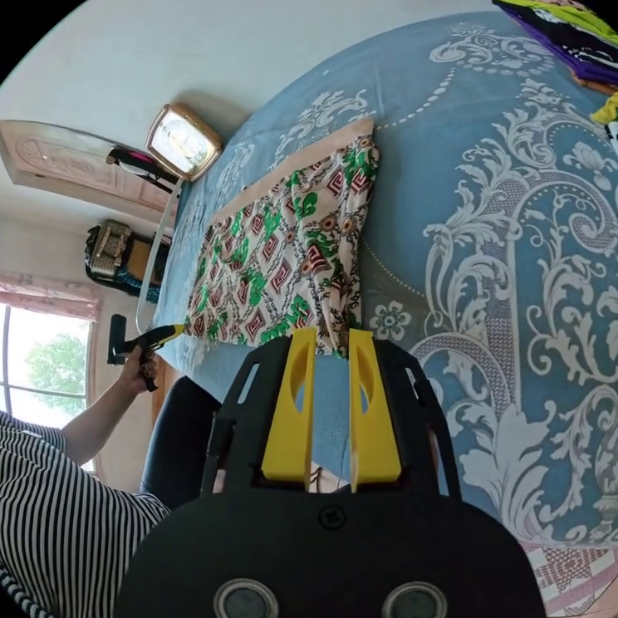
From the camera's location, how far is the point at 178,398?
677 millimetres

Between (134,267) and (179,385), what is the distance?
297.9cm

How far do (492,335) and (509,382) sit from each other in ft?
0.162

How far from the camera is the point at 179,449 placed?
1.899ft

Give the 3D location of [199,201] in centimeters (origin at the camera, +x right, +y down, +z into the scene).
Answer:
(-62.9, -62.3, 120.4)

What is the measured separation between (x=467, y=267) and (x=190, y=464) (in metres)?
0.826

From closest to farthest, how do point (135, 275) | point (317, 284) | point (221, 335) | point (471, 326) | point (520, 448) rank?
point (520, 448), point (471, 326), point (317, 284), point (221, 335), point (135, 275)

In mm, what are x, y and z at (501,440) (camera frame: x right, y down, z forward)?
(178, 118, 144)

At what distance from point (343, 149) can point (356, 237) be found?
233 mm

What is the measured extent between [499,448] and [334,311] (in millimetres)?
239

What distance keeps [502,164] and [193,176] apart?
175.7 centimetres

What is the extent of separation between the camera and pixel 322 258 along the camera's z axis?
12.81 inches

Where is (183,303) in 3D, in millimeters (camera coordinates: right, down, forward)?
(-526, -34, 913)

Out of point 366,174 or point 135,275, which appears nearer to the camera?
point 366,174

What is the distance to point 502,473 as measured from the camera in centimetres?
13.0

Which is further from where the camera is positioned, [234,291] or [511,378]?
[234,291]

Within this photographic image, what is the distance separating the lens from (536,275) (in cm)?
16.2

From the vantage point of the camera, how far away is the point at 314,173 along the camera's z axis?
17.34 inches

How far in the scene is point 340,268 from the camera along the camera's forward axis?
1.031 feet

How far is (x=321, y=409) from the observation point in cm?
30.9

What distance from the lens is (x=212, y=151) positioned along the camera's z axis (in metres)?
1.195

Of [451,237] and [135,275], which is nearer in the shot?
[451,237]

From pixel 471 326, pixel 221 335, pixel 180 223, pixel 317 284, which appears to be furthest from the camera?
pixel 180 223
